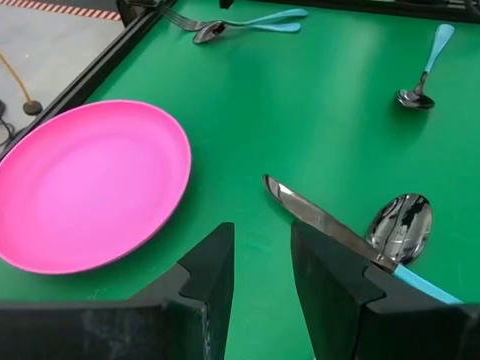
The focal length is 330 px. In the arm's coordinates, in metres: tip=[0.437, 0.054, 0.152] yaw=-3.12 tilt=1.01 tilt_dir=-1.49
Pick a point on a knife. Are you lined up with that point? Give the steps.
Knife: pixel (314, 214)
Spot straight below the gripper: (270, 340)
Error right in the picture ~ 0.042 m
Error up in the picture ~ 0.093 m
Picture right, in the arm's axes = (cos(yaw), sin(yaw)) = (cos(-3.12), sin(-3.12)) = (-1.000, -0.022)
Picture up, in the arm's axes = (-sin(yaw), cos(yaw)) = (0.022, -1.000)
Move = error right * picture right + error up * picture up = 0.042 * (-1.000, -0.022) + 0.093 * (0.022, -1.000) = (-0.040, -0.094) m
New position = tip + move = (0.437, 0.054) + (-0.040, -0.094) = (0.397, -0.040) m
Length of the move = sqrt((-0.040)**2 + (-0.094)**2) = 0.102 m
Lined up (within 0.02 m)? 0.102 >= 0.02, so no
